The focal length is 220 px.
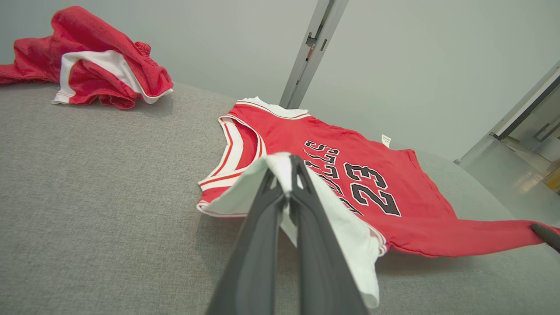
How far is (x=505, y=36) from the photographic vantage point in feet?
2.329

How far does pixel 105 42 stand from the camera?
0.256m

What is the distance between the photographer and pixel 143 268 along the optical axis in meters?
0.164

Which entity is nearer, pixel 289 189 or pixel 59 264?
pixel 289 189

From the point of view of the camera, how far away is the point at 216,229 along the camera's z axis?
20.7cm

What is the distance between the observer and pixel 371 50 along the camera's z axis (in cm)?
68.9

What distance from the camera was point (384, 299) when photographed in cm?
21.4

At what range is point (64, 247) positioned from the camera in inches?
6.07

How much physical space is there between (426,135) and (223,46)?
93.4 cm

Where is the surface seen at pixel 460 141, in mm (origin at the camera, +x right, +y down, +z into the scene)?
(879, -48, 1015)

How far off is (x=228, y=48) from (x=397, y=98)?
0.644 m

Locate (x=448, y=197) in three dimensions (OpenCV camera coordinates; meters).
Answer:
(0.339, 0.094, 0.419)

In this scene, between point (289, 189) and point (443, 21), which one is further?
point (443, 21)

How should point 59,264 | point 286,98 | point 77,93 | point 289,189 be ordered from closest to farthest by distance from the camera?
1. point 289,189
2. point 59,264
3. point 77,93
4. point 286,98

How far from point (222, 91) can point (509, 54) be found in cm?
108.1

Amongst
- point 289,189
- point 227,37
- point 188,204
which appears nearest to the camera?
point 289,189

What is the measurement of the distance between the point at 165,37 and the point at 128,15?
98mm

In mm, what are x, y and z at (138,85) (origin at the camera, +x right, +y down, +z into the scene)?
(-186, -86, 273)

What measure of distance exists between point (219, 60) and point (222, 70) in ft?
0.095

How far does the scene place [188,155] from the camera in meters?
0.261

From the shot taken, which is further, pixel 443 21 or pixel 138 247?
pixel 443 21

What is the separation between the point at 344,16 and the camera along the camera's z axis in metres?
0.616

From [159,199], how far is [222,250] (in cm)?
8.0
